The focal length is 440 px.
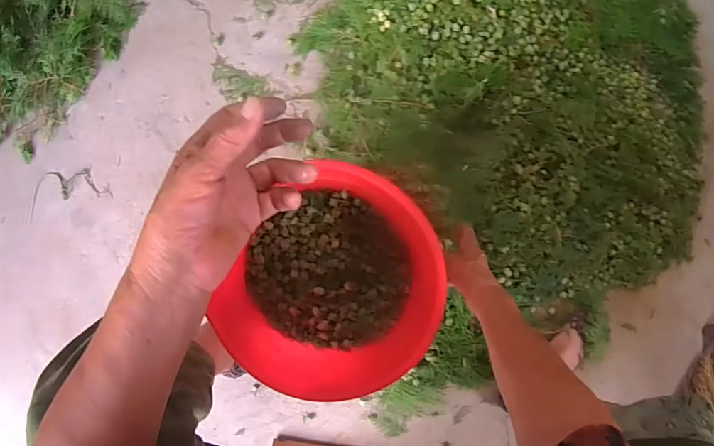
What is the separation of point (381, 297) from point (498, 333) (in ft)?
0.63

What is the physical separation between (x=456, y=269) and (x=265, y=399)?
16.96 inches

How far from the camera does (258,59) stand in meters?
0.74

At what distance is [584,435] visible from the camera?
287mm

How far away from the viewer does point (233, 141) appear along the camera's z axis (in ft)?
0.82

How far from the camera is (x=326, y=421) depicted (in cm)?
72.9

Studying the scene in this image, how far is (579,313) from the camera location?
718 millimetres

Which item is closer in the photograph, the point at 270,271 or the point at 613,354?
the point at 270,271

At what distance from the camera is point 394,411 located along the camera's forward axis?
72.3 cm

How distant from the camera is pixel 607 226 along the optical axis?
0.71m

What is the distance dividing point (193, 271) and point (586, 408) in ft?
1.13

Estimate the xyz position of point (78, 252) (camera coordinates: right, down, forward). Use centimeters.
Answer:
(-56.3, 6.7, 74.7)

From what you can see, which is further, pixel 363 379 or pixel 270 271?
pixel 270 271

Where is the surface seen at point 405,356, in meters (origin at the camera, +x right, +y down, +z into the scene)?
(0.053, 0.155, 0.490)

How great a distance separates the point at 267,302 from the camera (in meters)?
0.59

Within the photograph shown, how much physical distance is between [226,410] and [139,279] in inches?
23.25

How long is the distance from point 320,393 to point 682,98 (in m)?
0.93

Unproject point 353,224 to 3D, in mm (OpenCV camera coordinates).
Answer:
(-5, 2, 582)

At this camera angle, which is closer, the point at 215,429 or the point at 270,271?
the point at 270,271

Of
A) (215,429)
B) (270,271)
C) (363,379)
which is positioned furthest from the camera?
(215,429)

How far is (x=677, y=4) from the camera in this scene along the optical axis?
688 millimetres

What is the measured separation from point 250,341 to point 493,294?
308mm

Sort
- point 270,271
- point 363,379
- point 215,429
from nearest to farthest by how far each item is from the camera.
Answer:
point 363,379, point 270,271, point 215,429
